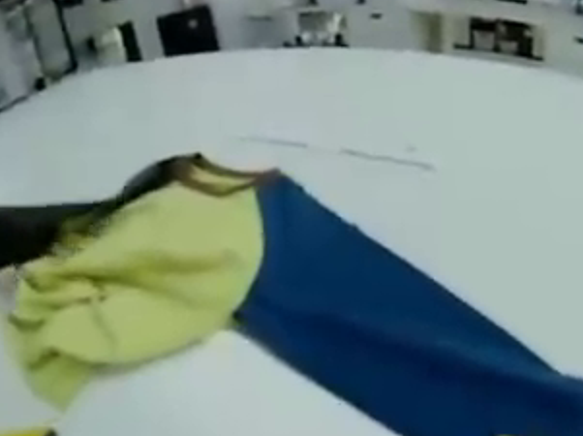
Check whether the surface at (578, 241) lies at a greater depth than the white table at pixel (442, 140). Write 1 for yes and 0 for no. 0
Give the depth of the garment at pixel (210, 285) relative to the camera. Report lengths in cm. about 31.4 centimeters
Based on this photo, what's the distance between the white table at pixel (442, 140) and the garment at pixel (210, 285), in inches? about 14.2 inches
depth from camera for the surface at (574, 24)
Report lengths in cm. about 153.7 centimeters
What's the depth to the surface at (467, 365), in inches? about 8.8 inches
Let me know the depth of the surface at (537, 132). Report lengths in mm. about 506 millimeters
